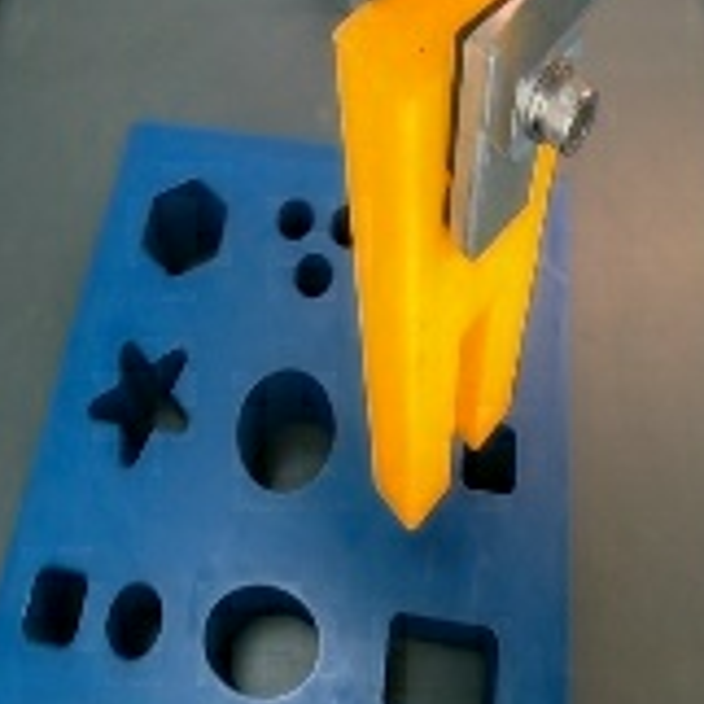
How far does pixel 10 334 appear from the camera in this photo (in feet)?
1.262

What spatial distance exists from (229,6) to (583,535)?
0.337 m

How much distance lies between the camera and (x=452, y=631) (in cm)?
29.0

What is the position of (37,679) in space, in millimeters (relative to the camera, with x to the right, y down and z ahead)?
(-121, 95, 276)

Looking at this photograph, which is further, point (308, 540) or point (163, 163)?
point (163, 163)

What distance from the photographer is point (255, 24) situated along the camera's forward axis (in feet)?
1.483

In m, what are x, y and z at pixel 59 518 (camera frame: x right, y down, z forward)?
(-0.122, 0.052, 0.297)

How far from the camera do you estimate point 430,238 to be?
0.469ft

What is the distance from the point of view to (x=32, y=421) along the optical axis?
0.367 meters

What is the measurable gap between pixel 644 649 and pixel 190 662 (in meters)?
0.201

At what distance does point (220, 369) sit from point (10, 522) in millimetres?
128

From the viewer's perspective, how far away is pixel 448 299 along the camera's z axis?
0.163 m

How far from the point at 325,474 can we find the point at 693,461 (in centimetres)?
18.9

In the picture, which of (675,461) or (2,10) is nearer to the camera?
(675,461)

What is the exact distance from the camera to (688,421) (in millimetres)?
345

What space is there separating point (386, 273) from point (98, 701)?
0.195 meters

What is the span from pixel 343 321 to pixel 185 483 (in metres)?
0.087

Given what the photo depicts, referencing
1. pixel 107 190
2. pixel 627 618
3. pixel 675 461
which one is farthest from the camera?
pixel 107 190

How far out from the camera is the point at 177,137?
0.360 metres

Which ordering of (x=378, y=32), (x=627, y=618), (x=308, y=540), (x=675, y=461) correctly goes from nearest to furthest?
(x=378, y=32)
(x=308, y=540)
(x=627, y=618)
(x=675, y=461)

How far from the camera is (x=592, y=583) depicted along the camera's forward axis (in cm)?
32.2

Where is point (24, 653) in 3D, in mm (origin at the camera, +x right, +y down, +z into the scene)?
(-128, 88, 279)
